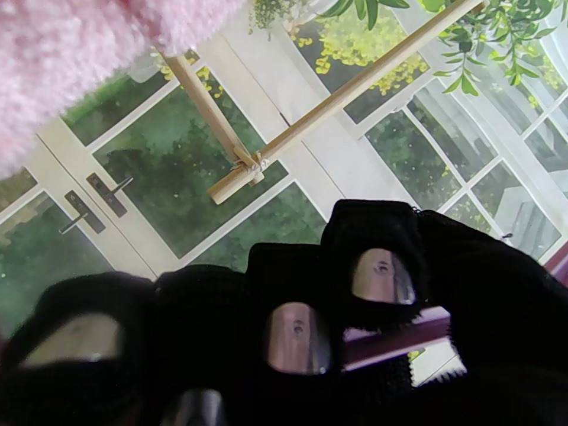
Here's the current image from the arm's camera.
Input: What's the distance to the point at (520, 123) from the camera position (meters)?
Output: 0.574 meters
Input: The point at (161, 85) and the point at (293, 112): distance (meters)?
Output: 0.202 meters
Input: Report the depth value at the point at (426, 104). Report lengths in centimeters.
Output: 54.8 centimeters
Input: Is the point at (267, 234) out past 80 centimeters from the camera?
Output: no
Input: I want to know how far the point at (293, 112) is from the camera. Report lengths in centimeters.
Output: 51.7 centimeters
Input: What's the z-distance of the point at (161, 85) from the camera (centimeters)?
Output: 47.2 centimeters
